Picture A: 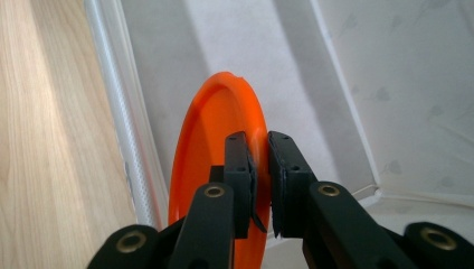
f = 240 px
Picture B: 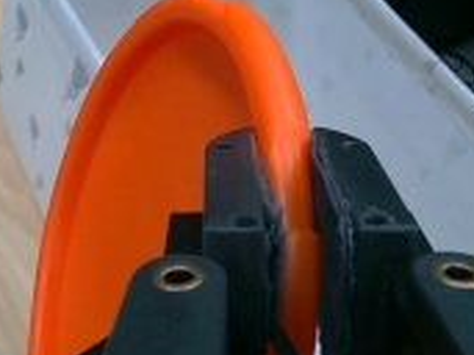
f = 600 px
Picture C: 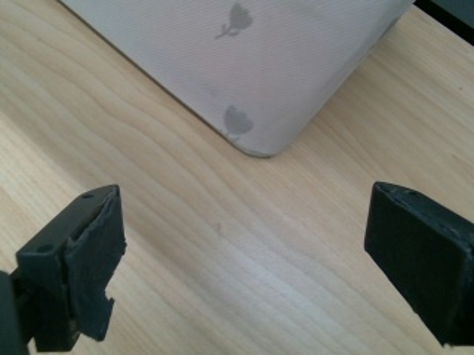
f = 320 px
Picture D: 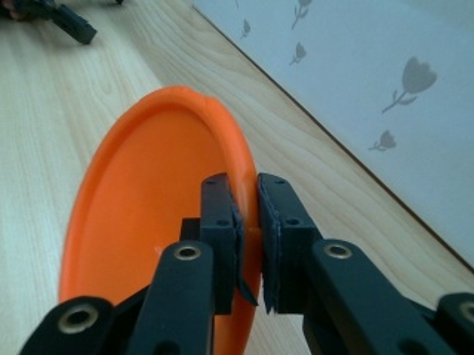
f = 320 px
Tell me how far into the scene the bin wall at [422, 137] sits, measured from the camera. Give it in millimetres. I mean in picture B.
501mm.
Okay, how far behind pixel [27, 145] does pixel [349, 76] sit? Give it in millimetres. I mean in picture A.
84mm.
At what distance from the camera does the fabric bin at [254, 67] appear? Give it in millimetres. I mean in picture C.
156mm.
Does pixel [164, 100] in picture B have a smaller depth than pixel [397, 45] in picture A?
Yes.
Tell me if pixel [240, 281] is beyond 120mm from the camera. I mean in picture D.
No.
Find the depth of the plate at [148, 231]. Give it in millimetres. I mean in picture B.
206mm.
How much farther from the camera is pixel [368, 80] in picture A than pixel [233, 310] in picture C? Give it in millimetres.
151mm.
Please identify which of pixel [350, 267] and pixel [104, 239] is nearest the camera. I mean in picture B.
Pixel [350, 267].
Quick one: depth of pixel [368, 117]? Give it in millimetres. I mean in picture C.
259mm.
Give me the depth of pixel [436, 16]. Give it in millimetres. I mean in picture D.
153mm.
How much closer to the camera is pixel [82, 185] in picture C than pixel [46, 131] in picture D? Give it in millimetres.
95mm.
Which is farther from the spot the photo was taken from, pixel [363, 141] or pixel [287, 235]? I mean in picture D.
Pixel [363, 141].
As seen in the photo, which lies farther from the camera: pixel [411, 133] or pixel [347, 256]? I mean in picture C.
Pixel [411, 133].
